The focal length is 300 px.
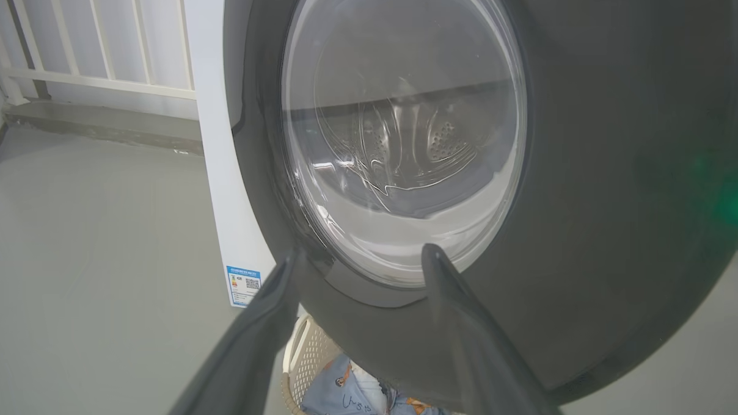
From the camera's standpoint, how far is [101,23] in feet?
3.944

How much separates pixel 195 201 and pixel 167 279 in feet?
1.248

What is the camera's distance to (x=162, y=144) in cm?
133.4

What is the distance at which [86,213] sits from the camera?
87.7 cm

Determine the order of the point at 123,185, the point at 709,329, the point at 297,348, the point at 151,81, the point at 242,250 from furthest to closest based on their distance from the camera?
the point at 151,81 > the point at 123,185 > the point at 709,329 > the point at 242,250 > the point at 297,348

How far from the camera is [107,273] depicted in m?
0.695

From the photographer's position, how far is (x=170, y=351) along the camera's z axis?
55.3 centimetres

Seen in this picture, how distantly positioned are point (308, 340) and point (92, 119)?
157.4 centimetres

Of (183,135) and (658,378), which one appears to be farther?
(183,135)

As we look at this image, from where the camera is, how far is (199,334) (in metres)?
0.594

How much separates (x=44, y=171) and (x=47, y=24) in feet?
2.169

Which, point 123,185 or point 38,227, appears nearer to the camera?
point 38,227

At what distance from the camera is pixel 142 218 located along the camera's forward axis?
2.948 feet

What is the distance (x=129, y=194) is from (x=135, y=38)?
2.327ft

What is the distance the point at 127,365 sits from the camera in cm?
51.9

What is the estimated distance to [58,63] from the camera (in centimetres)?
128.3

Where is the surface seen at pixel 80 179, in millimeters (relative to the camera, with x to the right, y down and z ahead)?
(-1015, -102, 1041)

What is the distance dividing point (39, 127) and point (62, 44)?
394 mm

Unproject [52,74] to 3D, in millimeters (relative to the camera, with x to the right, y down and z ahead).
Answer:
(-1407, -598, 1303)

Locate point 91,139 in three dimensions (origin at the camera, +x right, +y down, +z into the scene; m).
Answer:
(-1.253, -0.310, 1.343)

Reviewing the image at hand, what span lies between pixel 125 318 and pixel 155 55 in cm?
116.7

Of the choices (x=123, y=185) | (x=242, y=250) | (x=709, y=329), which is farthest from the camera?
(x=123, y=185)

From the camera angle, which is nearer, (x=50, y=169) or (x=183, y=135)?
(x=50, y=169)
